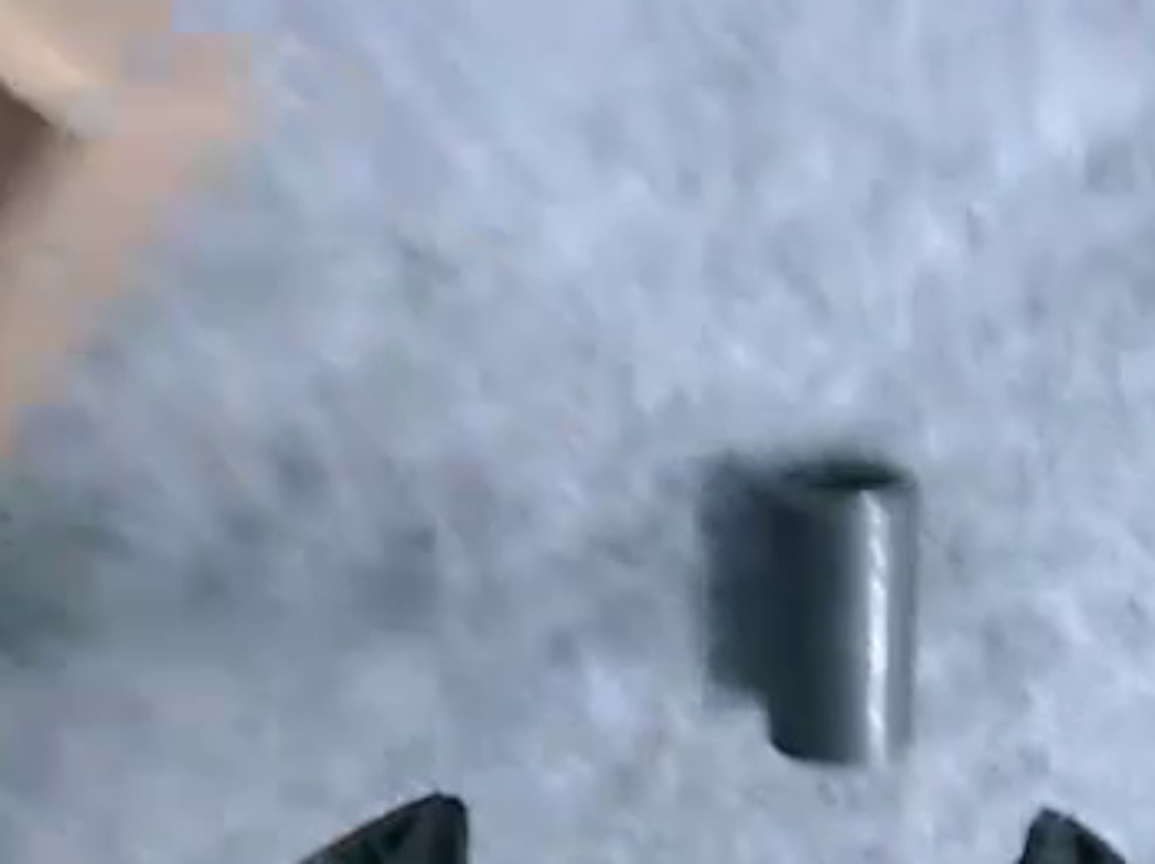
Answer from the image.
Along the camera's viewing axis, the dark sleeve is 17.3 centimeters out.
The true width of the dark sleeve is 1.8 centimeters.
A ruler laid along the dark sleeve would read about 3.7 centimeters.
